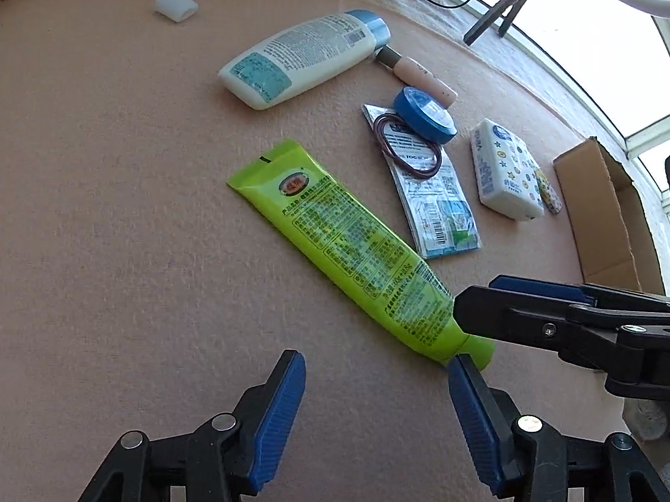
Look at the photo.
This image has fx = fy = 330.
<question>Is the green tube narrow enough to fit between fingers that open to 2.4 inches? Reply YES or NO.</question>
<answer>YES</answer>
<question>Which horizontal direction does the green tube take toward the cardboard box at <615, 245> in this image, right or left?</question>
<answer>Right</answer>
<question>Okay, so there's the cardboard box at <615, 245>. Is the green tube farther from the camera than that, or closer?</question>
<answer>Closer</answer>
